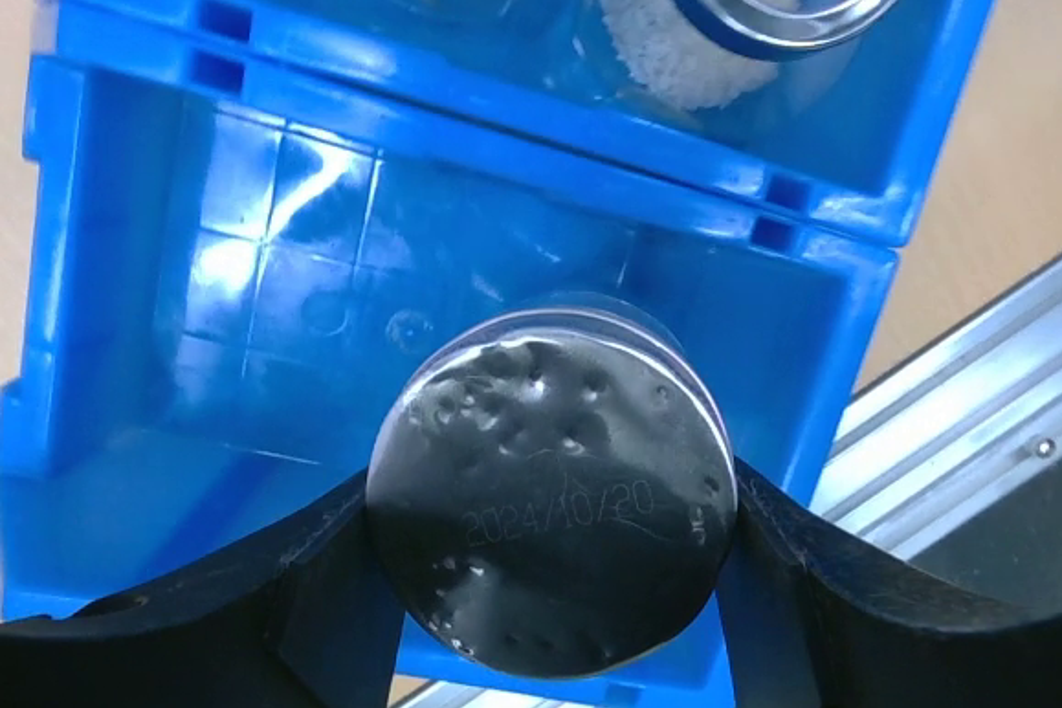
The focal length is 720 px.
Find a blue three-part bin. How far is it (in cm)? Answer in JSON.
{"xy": [303, 180], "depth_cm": 26.5}
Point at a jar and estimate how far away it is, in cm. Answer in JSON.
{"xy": [690, 21], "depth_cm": 18.1}
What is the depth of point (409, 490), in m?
0.107
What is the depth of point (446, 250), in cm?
28.0
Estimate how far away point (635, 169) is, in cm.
17.5
